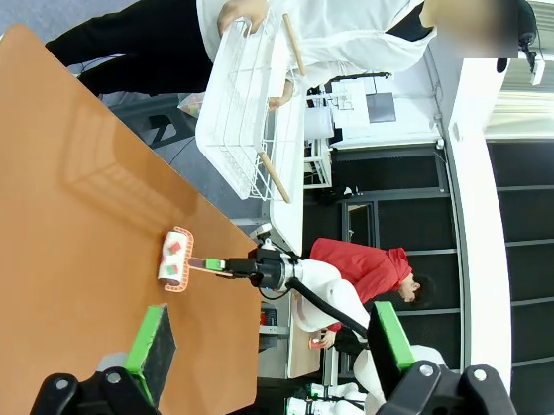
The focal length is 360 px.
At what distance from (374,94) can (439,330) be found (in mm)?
2674

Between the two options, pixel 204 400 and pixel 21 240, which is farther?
pixel 204 400

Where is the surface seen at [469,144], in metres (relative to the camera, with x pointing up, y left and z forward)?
(0.801, -2.419, 4.036)

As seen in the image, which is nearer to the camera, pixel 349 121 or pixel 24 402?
pixel 24 402

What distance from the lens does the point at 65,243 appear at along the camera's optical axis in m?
0.462

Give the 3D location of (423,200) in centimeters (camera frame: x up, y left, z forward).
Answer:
(8.8, -178.1, 412.4)

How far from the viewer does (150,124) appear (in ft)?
5.794

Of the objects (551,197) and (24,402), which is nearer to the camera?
(24,402)

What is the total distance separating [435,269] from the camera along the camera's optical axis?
150.32 inches

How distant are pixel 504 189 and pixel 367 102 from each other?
200.2cm

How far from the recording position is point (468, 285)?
3.533 meters

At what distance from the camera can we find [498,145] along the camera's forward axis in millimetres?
3930

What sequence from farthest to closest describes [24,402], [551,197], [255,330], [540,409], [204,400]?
[551,197] → [540,409] → [255,330] → [204,400] → [24,402]

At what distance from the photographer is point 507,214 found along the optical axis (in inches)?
143.01

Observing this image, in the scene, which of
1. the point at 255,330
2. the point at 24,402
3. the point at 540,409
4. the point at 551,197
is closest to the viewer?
the point at 24,402

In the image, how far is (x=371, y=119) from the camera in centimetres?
367.4

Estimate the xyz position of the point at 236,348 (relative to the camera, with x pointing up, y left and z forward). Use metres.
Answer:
(-0.437, 0.125, 1.054)

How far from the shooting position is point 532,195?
11.802 feet

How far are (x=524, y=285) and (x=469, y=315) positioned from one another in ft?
2.514

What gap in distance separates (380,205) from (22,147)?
4195 mm

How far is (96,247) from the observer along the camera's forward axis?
1.724 ft

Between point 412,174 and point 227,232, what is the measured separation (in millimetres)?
3757

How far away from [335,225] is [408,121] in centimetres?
163.7
